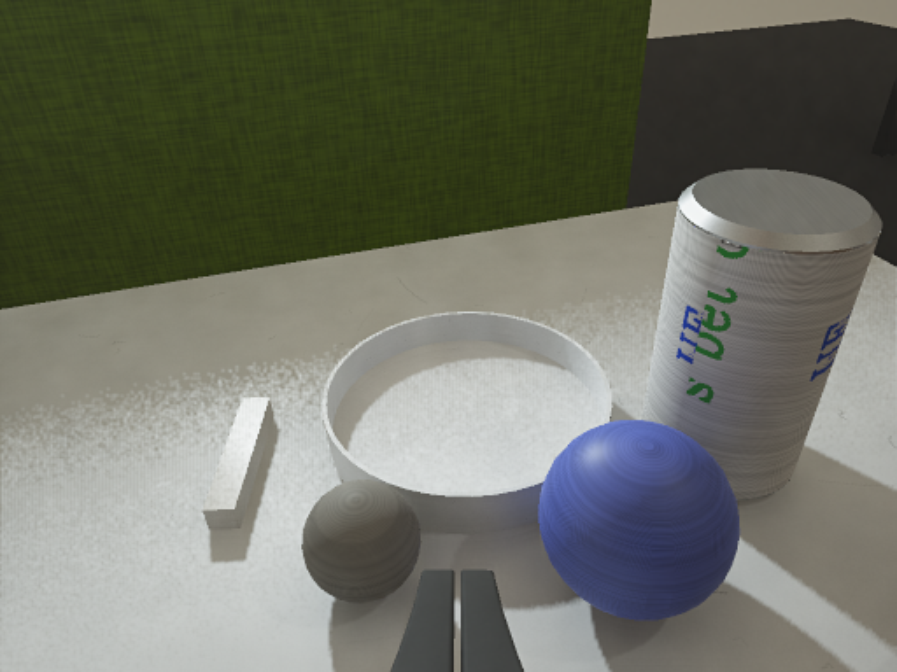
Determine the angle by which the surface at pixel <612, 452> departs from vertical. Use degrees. 69
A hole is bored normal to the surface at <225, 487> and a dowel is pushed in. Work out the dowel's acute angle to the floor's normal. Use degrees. 0
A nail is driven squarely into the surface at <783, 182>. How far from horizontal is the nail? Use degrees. 90
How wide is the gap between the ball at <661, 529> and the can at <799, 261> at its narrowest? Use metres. 0.018
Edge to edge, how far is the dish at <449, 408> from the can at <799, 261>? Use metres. 0.014
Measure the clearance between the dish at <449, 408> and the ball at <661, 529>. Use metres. 0.006
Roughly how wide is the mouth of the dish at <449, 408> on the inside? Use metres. 0.129
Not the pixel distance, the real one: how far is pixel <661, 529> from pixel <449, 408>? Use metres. 0.143
